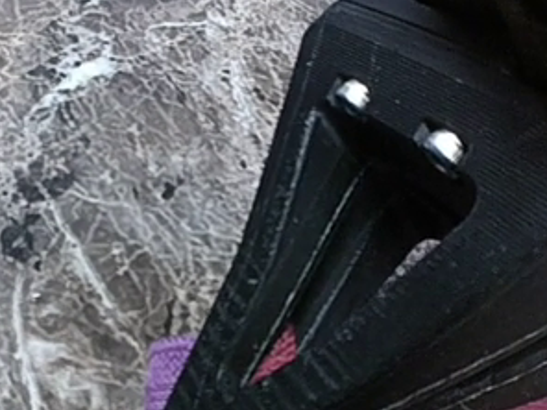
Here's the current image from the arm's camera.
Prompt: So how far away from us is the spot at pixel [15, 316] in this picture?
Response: around 12 cm

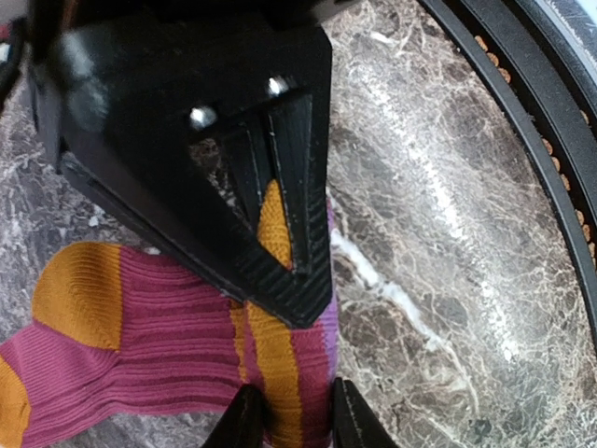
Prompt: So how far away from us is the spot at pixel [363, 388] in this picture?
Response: around 11 cm

